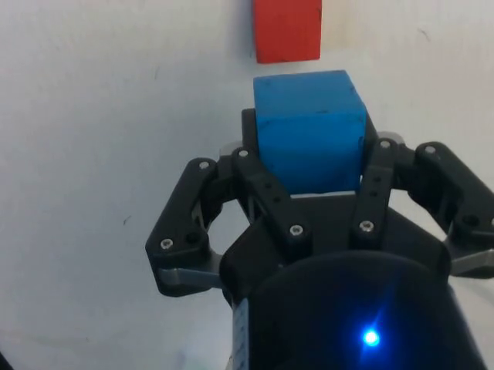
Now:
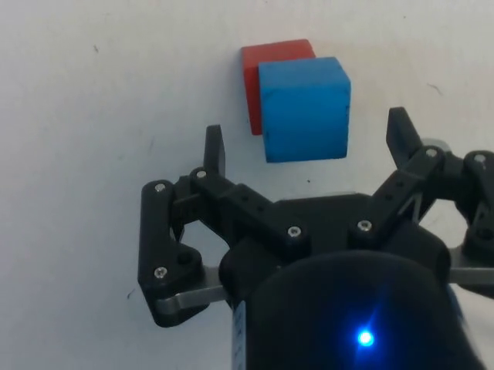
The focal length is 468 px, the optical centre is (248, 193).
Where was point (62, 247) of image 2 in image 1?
[65, 169]
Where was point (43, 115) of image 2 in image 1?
[56, 35]
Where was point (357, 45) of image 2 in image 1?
out of view
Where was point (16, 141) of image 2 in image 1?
[28, 60]
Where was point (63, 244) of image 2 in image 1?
[66, 166]
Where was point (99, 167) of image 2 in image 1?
[106, 91]
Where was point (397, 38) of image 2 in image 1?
out of view
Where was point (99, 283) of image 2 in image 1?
[98, 207]
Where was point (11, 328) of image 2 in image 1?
[9, 248]
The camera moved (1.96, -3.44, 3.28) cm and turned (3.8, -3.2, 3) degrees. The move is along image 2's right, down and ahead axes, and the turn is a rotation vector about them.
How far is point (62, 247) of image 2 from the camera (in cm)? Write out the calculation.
Match in image 1: (65, 169)
Lens distortion: small
Corrected for the turn = (65, 169) rotated by (-3.8, 3.2, -3) degrees = (94, 209)
Shift in y = 209 − 247 = -38 px
Pixels from centre = 209 − 193 = 16 px
Depth = (focal length × move down − pixels from centre × move ahead) / shift = (468 × (-3.44) − 16 × 3.28) / (-38) = (-1609.92 − 52.48) / (-38) = -1662.4 / (-38) = 43.7 cm
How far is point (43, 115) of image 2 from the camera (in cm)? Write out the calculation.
Match in image 1: (56, 35)
Lens distortion: small
Corrected for the turn = (56, 35) rotated by (-3.8, 3.2, -3) degrees = (82, 81)
Shift in x = 82 − 43 = 39 px
Pixels from centre = 82 − 248 = -166 px
Depth = (focal length × move right − pixels from centre × move ahead) / shift = (468 × 1.96 − (-166) × 3.28) / 39 = (917.28 − (-544.48)) / 39 = 1461.76 / 39 = 37.5 cm
